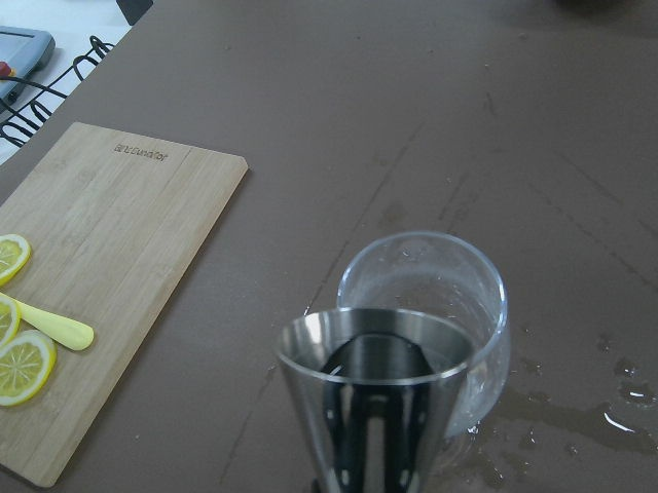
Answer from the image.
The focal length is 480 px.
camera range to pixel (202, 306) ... 42 centimetres
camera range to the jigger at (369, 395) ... 14 centimetres
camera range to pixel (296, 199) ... 47 centimetres
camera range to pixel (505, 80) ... 51 centimetres
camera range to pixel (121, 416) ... 38 centimetres
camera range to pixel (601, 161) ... 43 centimetres
